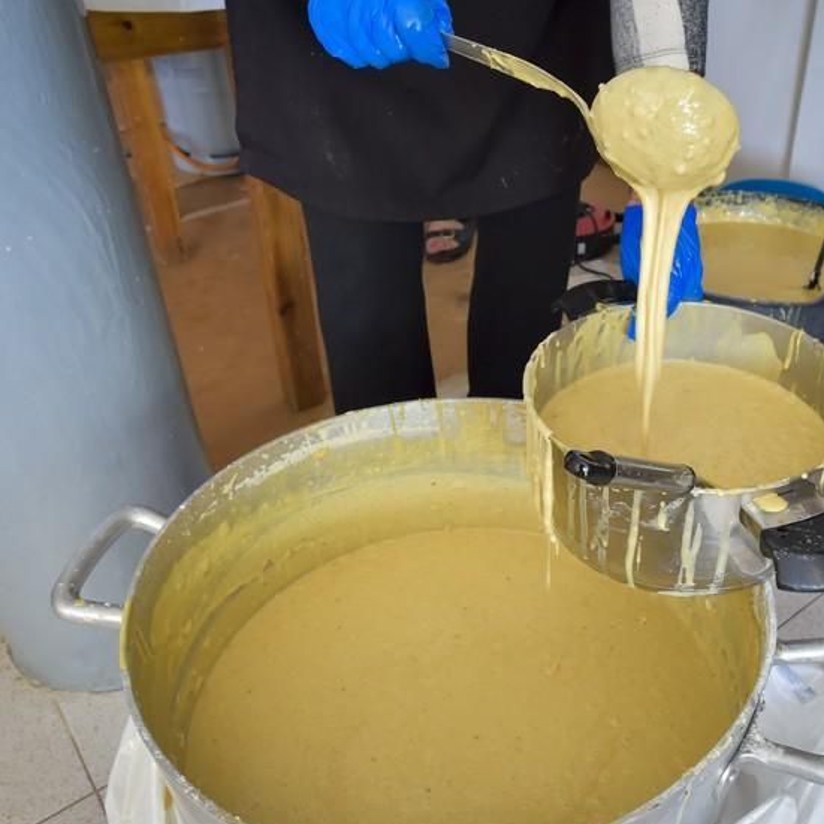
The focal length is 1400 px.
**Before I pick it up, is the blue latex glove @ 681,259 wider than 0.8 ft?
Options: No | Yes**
No

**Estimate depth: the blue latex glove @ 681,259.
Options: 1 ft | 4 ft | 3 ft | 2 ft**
4 ft

